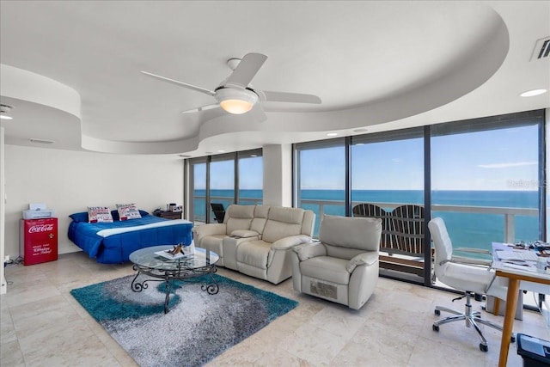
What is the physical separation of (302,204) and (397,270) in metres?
2.03

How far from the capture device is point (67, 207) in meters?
5.47

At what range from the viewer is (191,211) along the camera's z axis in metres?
7.62

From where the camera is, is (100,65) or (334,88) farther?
(334,88)

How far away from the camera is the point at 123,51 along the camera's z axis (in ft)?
6.65

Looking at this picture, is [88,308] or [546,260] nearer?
[546,260]

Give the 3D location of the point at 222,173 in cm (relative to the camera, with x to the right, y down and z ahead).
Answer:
(-140, -27, 673)

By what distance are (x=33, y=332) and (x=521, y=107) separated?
5.47 m

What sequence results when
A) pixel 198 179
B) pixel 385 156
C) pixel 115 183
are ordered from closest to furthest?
pixel 385 156
pixel 115 183
pixel 198 179

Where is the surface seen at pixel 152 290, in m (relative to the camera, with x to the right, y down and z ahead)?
(-1.64, 1.42, 3.40)

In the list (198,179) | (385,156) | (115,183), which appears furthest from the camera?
(198,179)

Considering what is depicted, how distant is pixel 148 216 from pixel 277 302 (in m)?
4.65

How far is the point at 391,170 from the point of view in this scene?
4.01 meters

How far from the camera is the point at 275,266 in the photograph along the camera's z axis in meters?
3.56

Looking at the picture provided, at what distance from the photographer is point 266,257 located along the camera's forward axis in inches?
142

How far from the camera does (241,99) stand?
78.1 inches

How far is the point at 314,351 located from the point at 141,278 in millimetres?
2899

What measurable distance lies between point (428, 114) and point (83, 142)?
5971 millimetres

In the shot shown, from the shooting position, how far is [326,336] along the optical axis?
2.40 meters

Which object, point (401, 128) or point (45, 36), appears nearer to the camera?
point (45, 36)

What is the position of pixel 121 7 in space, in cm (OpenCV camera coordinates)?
(-92, -106, 153)

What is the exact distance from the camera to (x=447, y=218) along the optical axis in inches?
139

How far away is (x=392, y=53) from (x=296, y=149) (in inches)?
123
